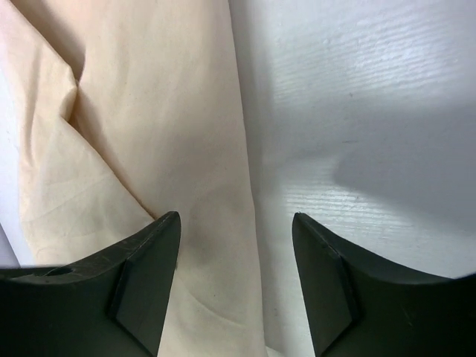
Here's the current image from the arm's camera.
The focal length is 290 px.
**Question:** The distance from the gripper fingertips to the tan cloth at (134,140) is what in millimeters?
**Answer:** About 82 millimeters.

